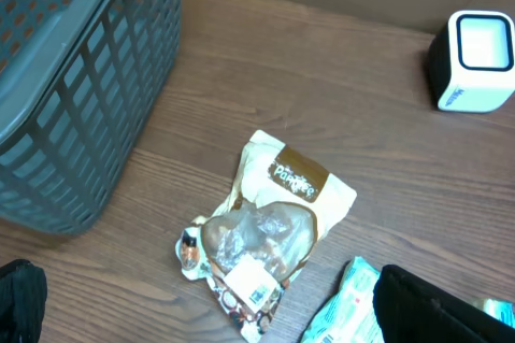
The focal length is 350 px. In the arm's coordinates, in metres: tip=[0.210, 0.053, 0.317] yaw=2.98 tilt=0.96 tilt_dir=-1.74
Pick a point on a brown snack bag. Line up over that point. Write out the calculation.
Brown snack bag: pixel (244, 247)
Spot straight below the gripper: (202, 332)
Error right in the image ~ 0.046 m
Error up in the image ~ 0.085 m
Image right, in the arm's axes = (cos(yaw), sin(yaw)) = (cos(2.98), sin(2.98)) = (-0.987, 0.161)
Image up, in the arm's axes = (-sin(yaw), cos(yaw)) = (-0.161, -0.987)
Move = error right * image right + error up * image up = 0.046 * (-0.987, 0.161) + 0.085 * (-0.161, -0.987) = (-0.059, -0.076) m
Target = tip + move = (0.210, 0.053) + (-0.059, -0.076) = (0.151, -0.023) m
Length of the move = sqrt((-0.059)**2 + (-0.076)**2) = 0.096 m
Lined up to begin with (within 0.02 m)? 0.096 >= 0.02, so no
